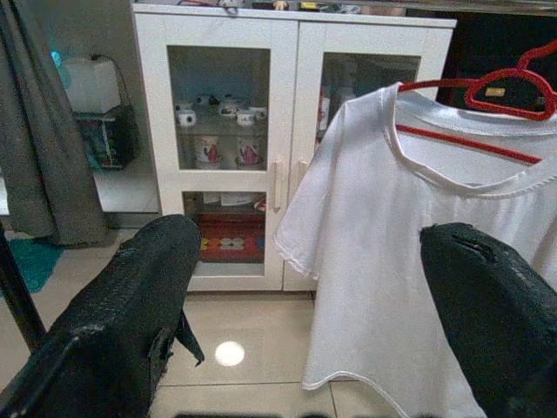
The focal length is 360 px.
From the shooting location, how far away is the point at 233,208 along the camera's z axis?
1.024 meters

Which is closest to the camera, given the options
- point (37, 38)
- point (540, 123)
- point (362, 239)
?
point (540, 123)

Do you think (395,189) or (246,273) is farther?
(246,273)

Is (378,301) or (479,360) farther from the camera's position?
(378,301)

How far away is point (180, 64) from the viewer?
2.695 ft

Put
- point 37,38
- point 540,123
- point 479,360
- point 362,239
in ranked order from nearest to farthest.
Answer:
point 479,360, point 540,123, point 362,239, point 37,38

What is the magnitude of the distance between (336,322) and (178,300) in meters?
0.544

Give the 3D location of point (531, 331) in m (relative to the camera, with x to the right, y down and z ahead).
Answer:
(0.044, 0.022, 0.062)

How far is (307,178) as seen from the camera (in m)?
0.514

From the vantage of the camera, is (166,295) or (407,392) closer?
(166,295)

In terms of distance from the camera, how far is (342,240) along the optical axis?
51.6 centimetres

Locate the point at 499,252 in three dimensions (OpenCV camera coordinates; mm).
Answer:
(48, 9, 77)

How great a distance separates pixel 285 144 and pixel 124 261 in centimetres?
83.9

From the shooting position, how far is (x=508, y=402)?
6.9cm

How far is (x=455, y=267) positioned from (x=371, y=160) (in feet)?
1.246

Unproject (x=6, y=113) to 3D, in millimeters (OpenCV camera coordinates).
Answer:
(-778, -271, 991)

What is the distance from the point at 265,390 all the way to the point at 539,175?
0.779 m

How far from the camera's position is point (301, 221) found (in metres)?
0.537

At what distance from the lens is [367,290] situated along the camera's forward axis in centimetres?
53.3

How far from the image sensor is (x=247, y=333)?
1.027 m

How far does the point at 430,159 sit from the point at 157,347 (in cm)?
40.5

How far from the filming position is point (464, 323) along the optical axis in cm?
8.2

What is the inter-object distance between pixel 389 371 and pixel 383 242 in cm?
24.5
